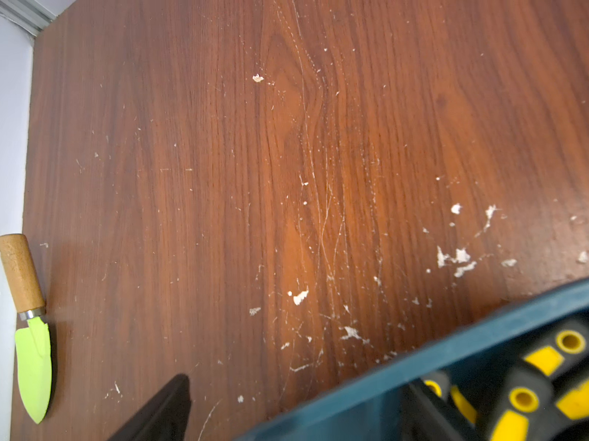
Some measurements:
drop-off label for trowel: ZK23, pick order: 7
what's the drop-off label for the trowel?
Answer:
The trowel's drop-off label is ZK23.
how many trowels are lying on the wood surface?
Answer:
There is one trowel.
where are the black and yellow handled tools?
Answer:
in the blue bin
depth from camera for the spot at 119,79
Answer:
28.1 centimeters.
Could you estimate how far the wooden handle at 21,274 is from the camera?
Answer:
25.2 centimeters.
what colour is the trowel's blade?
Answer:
lime green
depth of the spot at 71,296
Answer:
25.5 centimeters.
